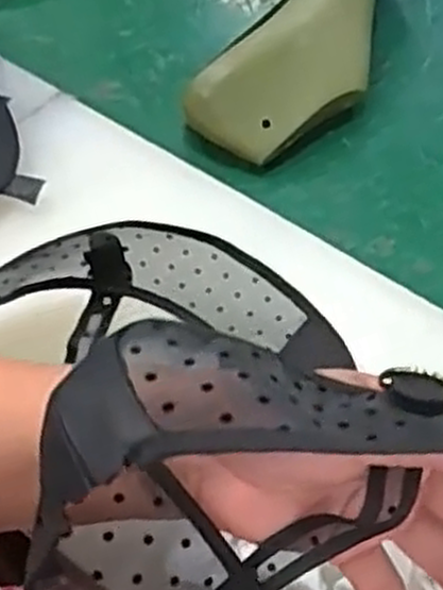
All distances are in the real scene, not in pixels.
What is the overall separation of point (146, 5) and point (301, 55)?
213 mm

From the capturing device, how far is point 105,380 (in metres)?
0.27

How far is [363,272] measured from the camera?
54.2 centimetres

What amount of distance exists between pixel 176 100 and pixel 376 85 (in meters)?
0.16

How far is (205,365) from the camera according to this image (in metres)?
0.27

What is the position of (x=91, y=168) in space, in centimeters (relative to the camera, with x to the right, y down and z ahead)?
(-8.7, -8.6, 60.9)

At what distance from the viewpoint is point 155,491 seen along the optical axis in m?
0.31

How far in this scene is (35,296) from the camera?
0.55m

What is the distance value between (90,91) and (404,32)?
274 millimetres

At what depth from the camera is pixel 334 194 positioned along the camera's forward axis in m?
0.64

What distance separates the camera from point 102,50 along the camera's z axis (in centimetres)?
76.5

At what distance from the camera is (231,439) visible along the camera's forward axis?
25.0cm

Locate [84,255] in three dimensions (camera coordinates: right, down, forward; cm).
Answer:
(-8.1, -2.3, 53.2)

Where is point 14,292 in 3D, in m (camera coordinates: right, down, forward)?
(-0.123, 0.000, 0.539)

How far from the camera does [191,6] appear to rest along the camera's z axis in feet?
2.60

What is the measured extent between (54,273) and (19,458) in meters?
0.21
